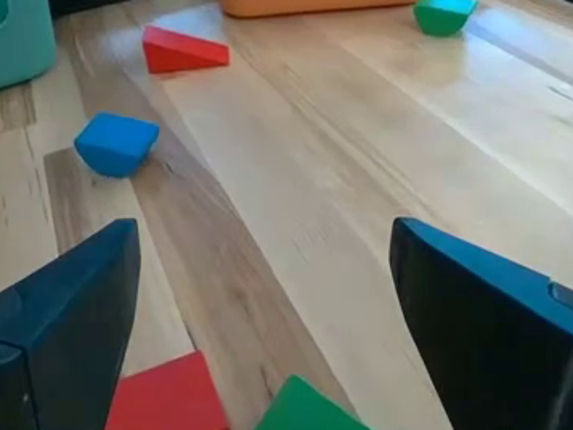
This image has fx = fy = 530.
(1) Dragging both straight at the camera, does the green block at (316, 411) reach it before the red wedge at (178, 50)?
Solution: yes
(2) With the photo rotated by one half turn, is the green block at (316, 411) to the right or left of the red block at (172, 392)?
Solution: left
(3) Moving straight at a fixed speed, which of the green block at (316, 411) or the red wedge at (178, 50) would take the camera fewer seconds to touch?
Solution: the green block
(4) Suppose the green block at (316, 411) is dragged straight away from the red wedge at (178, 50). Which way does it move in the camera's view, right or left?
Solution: right
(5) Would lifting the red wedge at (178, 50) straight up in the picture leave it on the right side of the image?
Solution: no
